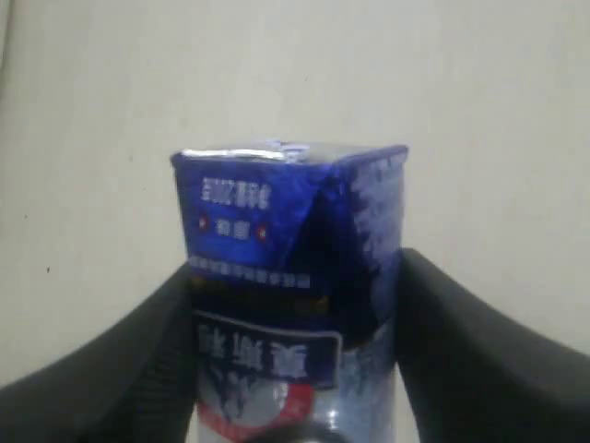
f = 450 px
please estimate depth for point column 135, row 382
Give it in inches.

2.8 in, roughly.

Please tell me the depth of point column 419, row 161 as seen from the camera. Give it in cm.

It's roughly 20.9 cm from the lens.

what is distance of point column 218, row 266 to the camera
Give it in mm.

It's about 95 mm away.

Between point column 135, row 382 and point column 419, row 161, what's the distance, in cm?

Around 16.7 cm, point to point.

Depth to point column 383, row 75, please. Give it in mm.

Depth: 207 mm.

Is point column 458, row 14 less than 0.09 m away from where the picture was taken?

Nope

